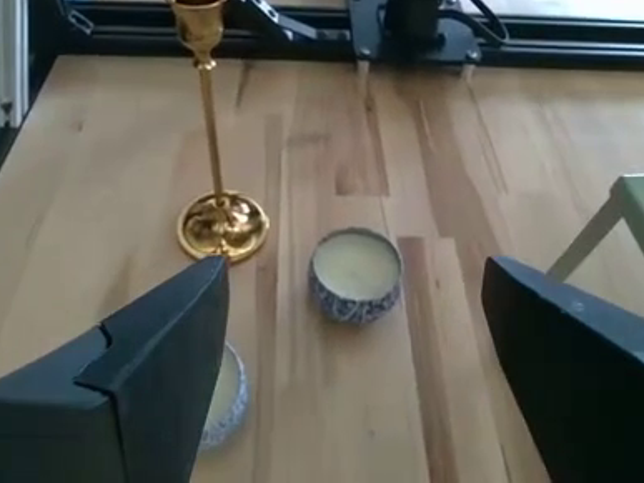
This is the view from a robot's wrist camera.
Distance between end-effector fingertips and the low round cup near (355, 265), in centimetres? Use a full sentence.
The gap from the gripper tips to the low round cup near (355, 265) is around 24.4 cm.
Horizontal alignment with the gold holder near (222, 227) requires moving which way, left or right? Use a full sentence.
Relative to the gripper, the gold holder near (222, 227) is on the left.
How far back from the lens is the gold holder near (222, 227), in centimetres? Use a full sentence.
The depth at the gold holder near (222, 227) is 38.8 cm.
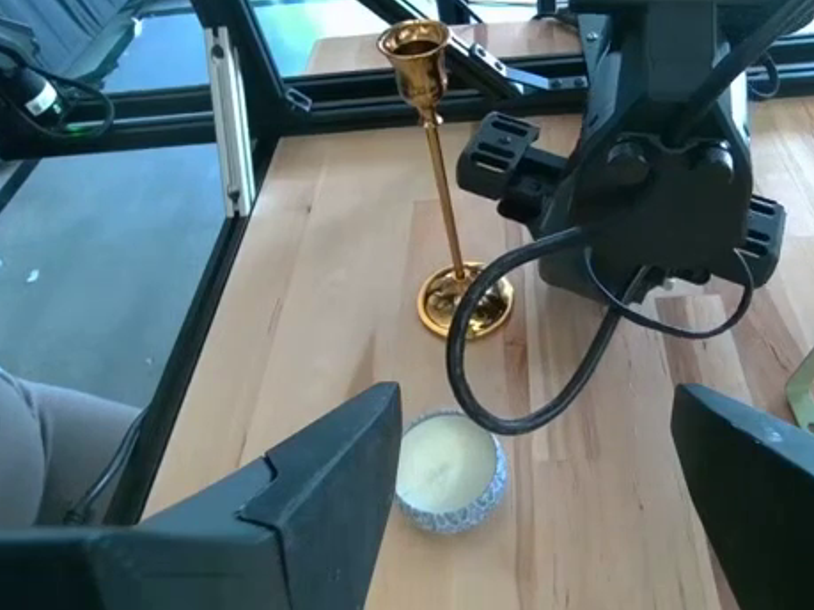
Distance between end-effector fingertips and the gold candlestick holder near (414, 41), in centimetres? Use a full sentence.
The gap from the gripper tips to the gold candlestick holder near (414, 41) is around 20.7 cm.
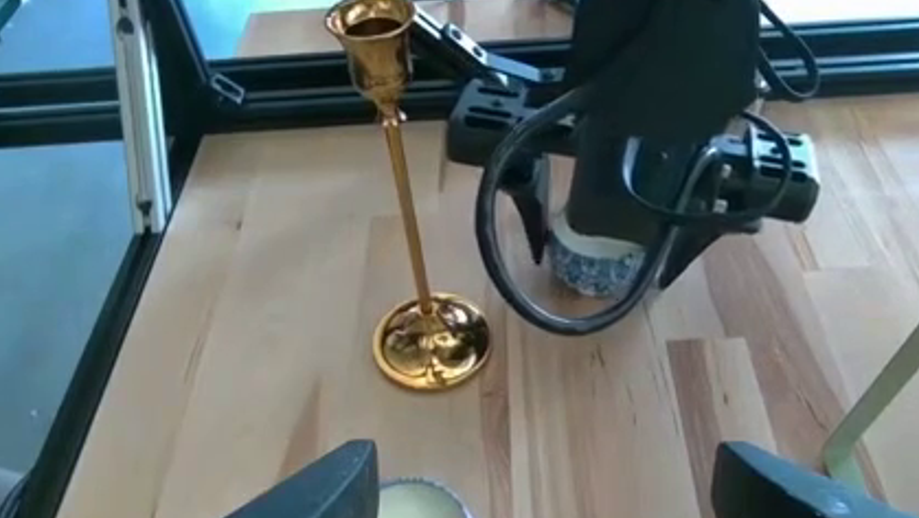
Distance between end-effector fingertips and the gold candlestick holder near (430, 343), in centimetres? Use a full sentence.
The gap from the gripper tips to the gold candlestick holder near (430, 343) is around 28.4 cm.
